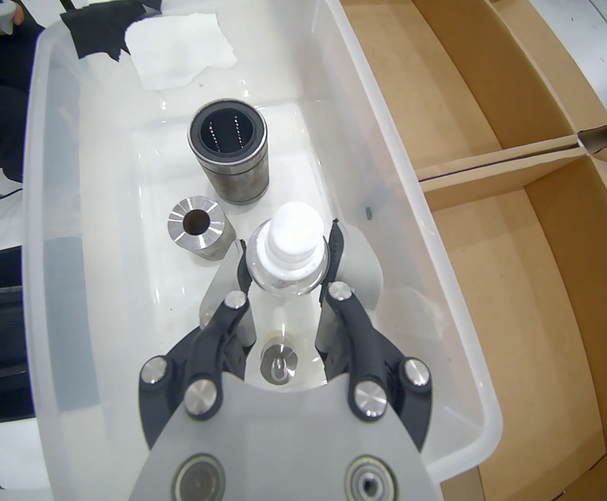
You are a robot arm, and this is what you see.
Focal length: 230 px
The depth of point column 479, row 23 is 22.3 centimeters.
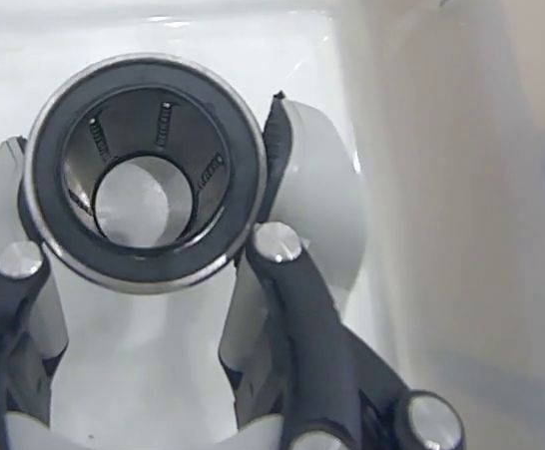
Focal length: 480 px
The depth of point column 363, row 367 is 8.7 centimeters.
